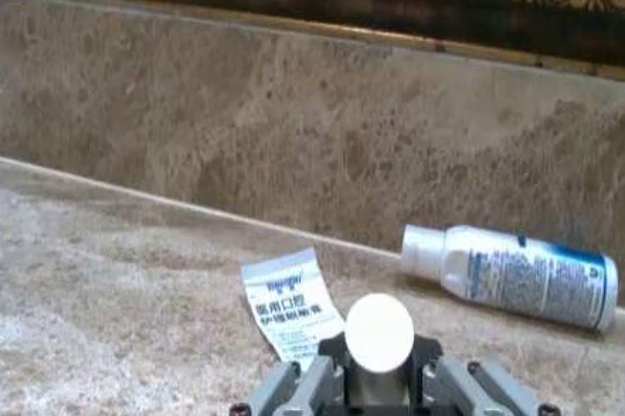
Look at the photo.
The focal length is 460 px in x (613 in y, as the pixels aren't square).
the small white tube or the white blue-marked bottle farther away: The white blue-marked bottle
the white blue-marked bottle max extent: 141 millimeters
